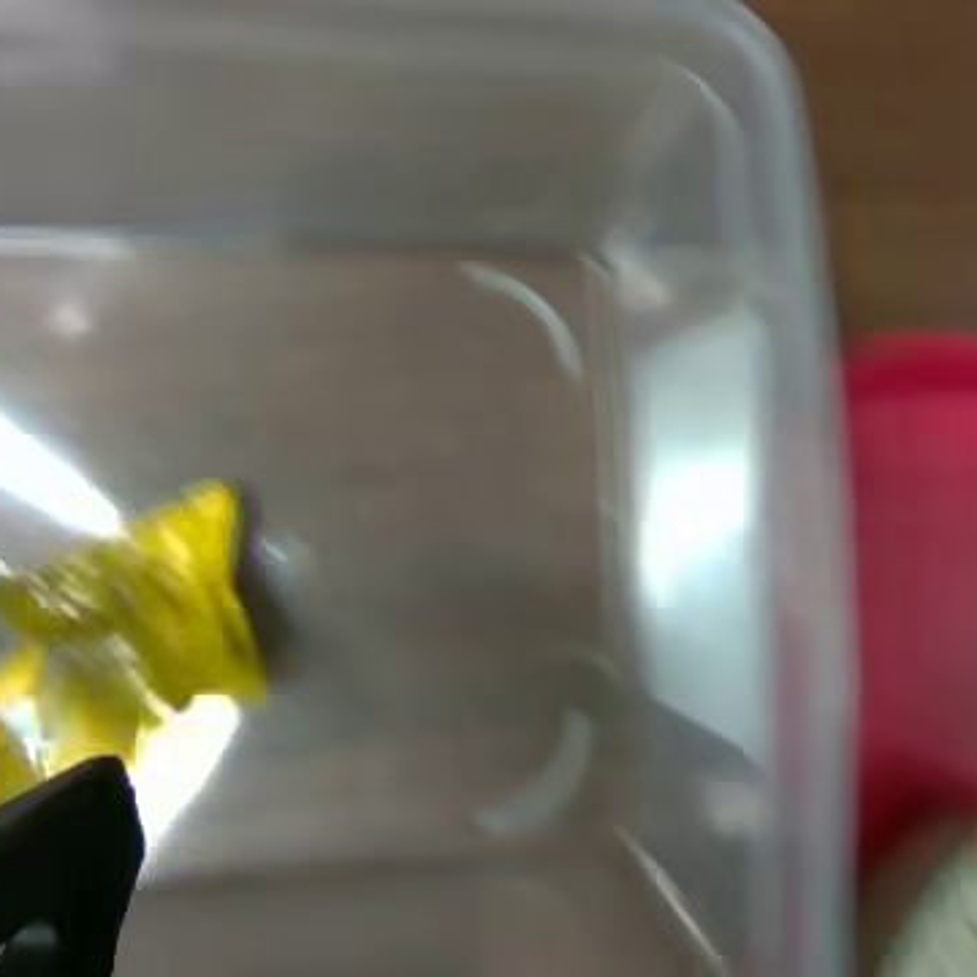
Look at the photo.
> What about the yellow wrapper, within 0.4 metres of the jaw tips? Write 1 for yes and 0 for no.
1
